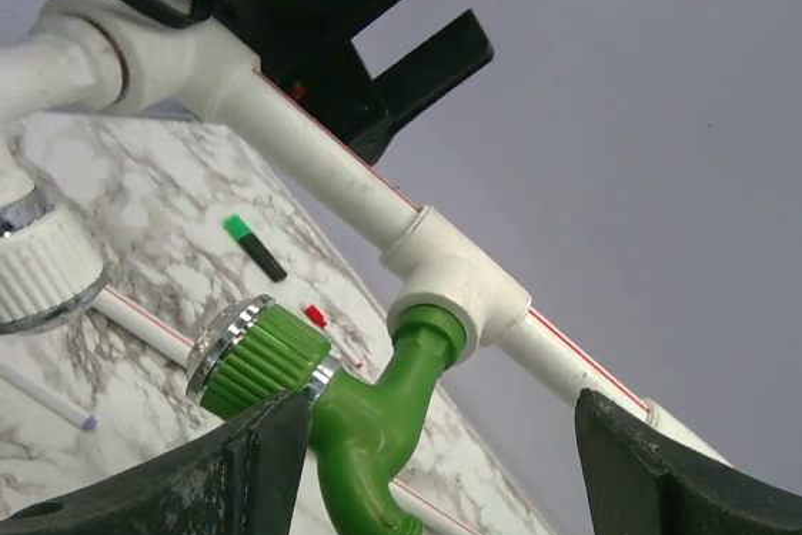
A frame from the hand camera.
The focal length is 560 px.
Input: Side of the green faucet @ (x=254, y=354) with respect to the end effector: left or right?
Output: left
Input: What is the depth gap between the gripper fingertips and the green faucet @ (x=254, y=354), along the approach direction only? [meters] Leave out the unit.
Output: 0.014
